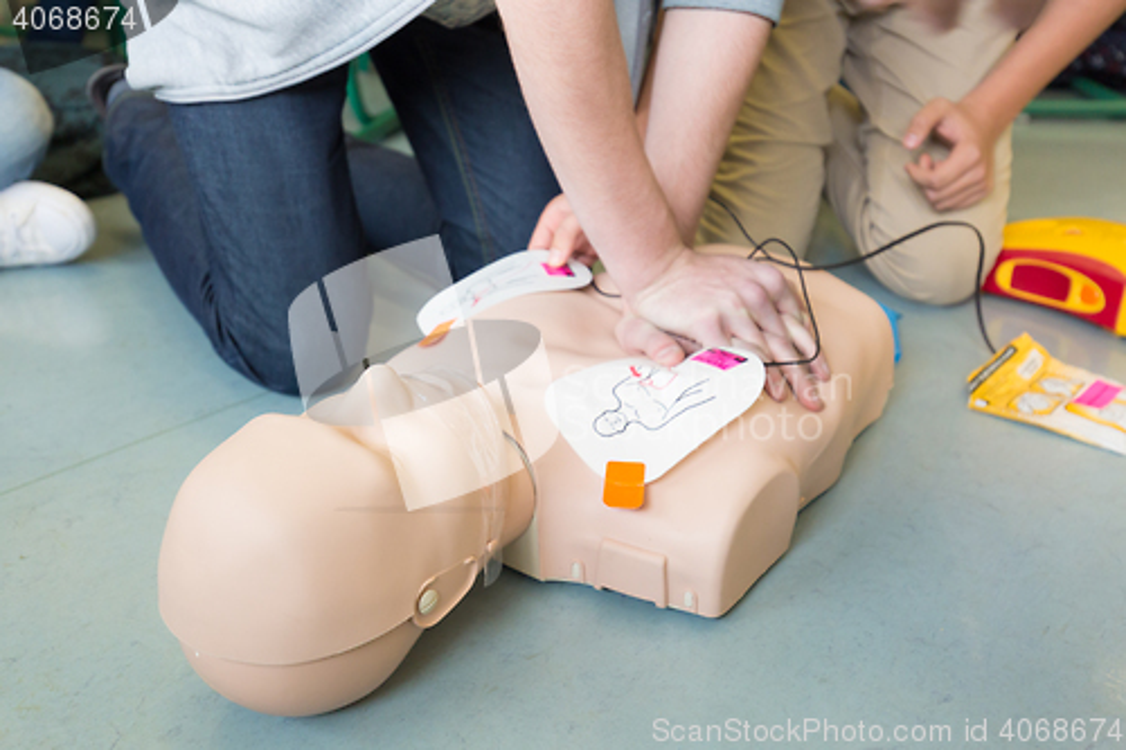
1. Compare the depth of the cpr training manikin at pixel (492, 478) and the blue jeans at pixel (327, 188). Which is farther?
That's the blue jeans.
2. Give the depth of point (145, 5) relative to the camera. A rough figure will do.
Point (145, 5) sits about 1209 mm away.
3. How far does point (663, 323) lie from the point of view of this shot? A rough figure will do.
1103 mm.
